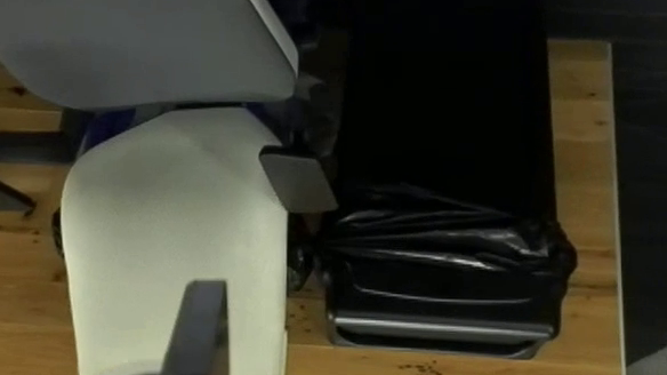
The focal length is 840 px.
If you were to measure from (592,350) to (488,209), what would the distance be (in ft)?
1.603

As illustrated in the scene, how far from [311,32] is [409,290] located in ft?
1.805

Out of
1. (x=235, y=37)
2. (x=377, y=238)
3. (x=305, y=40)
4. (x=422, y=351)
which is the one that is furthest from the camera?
(x=422, y=351)

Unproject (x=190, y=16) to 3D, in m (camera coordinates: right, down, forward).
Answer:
(-0.229, -0.272, 1.328)

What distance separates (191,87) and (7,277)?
38.75 inches

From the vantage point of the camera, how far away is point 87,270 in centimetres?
155.4

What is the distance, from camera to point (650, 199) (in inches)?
117.37

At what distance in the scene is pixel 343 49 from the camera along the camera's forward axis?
1.954 meters

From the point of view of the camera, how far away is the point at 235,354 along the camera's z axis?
1.487m

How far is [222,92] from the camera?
1519mm

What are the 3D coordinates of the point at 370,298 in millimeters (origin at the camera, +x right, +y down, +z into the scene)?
(74, 226, 1701)

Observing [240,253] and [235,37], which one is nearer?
[235,37]

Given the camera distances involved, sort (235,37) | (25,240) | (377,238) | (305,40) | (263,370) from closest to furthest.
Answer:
(235,37) < (263,370) < (305,40) < (377,238) < (25,240)

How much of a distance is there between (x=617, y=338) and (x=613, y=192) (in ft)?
1.186

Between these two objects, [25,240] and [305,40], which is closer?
[305,40]

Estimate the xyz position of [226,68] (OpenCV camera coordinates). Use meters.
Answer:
(-0.187, -0.208, 1.454)

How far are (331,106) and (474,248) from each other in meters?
0.438

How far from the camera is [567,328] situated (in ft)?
6.476

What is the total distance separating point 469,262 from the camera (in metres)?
1.709

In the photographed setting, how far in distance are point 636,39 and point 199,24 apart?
50.06 inches

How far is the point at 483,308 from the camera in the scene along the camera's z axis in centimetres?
168.4

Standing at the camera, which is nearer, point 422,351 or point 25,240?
point 422,351

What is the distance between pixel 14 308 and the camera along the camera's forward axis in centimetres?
213.6
